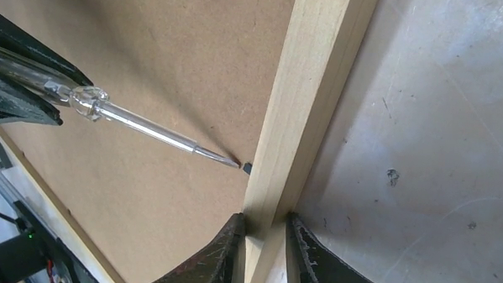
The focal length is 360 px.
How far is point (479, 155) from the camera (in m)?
0.093
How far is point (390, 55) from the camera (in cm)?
9.9
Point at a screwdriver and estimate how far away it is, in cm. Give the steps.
Location: (45, 82)
Opposite edges: (90, 120), (104, 90)
Size in the image = sqrt((104 - 90)^2 + (120 - 90)^2) = 33 px
True size ≈ 1.4 cm
Depth = focal length * true size / size in the image = 360 * 1.4 / 33 = 15.3 cm
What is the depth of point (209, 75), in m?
0.140
